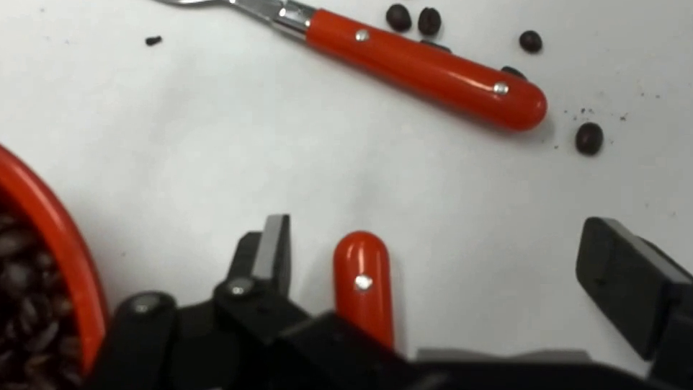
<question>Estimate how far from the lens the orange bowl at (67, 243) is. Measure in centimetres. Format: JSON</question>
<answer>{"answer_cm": 12.5}</answer>
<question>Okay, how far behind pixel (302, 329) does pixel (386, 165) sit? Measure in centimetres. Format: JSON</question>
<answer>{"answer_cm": 8.6}</answer>
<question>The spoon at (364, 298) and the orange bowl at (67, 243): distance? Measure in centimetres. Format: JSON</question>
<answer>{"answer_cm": 8.3}</answer>
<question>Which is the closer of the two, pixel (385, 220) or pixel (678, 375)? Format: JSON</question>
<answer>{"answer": "pixel (678, 375)"}</answer>
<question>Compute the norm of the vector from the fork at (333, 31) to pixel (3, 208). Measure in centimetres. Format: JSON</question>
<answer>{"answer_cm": 11.7}</answer>
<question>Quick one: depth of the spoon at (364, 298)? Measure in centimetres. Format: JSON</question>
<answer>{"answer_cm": 16.2}</answer>
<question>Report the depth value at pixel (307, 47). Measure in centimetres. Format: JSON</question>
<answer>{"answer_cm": 19.5}</answer>
